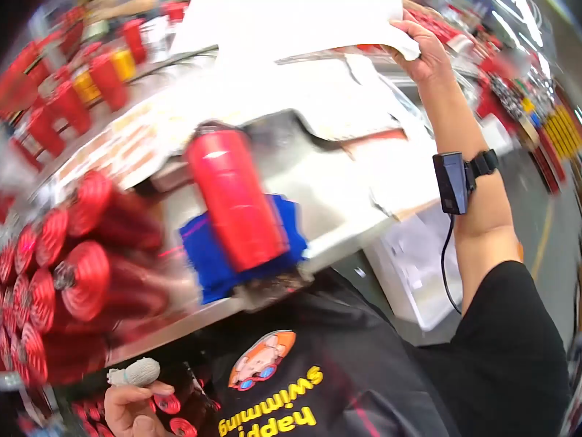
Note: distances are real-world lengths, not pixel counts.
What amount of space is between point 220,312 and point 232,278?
54mm

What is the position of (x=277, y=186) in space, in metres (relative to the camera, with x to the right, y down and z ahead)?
(-0.040, -0.094, 0.644)

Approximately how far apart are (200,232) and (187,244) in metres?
0.033

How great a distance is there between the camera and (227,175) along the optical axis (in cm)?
25.5

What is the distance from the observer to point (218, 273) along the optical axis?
30.7 centimetres

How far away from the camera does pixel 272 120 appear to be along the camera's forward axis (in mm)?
397

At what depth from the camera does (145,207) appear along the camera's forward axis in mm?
334

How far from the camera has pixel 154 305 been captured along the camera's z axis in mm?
266

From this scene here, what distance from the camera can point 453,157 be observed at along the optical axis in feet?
0.611

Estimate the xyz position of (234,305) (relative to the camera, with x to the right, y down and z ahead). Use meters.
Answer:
(-0.079, 0.118, 0.285)

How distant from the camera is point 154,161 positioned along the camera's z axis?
1.033 ft

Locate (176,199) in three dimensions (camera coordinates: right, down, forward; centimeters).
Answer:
(-19.6, -3.4, 34.8)

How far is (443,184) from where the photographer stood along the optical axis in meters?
0.202

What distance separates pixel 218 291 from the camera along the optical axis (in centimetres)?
29.8

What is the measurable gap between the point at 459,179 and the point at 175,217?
40.5 cm
